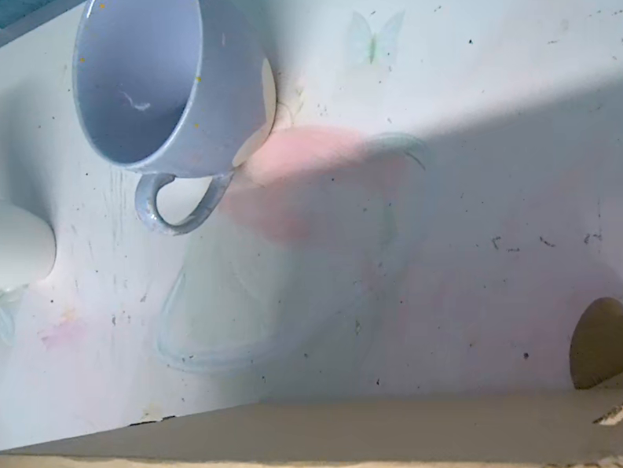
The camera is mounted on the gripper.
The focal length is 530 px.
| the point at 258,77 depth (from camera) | 38.2 cm |
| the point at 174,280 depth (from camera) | 47.8 cm |
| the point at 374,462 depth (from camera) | 13.9 cm |
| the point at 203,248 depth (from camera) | 45.9 cm |
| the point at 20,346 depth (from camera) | 62.2 cm |
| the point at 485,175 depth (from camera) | 30.4 cm |
